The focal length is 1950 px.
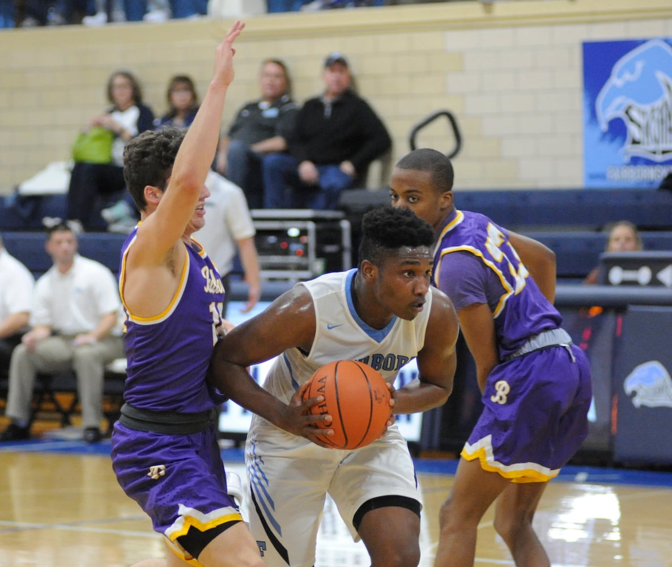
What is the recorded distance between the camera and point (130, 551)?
987 cm

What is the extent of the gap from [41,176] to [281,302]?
17.1 metres

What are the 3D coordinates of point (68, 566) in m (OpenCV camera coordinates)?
(-1.29, 1.37, 9.40)

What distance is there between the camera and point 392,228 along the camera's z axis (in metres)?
6.11

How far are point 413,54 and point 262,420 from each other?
15112 millimetres

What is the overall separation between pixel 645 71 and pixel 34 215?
24.2 ft

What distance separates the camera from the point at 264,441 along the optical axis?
667 centimetres

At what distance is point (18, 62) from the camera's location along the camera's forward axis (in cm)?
2472

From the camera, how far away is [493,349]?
7.26 meters

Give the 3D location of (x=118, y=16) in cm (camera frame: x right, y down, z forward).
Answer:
(-270, -331, 2419)

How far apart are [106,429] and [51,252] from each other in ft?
5.29

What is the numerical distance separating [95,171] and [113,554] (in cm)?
1140

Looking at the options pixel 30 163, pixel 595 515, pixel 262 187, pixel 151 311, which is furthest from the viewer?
pixel 30 163

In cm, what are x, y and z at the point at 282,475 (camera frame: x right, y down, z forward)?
(-18, 65, 656)

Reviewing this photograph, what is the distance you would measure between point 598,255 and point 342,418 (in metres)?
12.0

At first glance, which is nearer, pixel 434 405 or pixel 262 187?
pixel 434 405

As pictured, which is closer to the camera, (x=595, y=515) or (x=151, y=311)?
(x=151, y=311)

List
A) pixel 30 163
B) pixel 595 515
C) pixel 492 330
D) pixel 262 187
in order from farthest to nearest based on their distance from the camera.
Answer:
1. pixel 30 163
2. pixel 262 187
3. pixel 595 515
4. pixel 492 330

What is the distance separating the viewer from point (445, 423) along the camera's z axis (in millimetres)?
14264

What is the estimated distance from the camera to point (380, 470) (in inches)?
256

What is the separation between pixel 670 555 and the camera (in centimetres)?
955

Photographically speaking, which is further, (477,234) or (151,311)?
(477,234)

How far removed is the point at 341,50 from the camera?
2189cm
